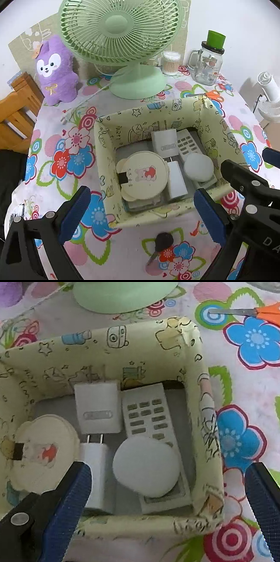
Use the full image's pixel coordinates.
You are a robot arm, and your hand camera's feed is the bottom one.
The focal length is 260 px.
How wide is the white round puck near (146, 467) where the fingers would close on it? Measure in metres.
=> 0.054
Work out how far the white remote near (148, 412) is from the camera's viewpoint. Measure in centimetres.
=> 24.0
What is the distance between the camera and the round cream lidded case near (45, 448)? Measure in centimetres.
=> 20.5
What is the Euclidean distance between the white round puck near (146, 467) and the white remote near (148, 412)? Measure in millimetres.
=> 58
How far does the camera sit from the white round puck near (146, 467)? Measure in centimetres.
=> 20.0
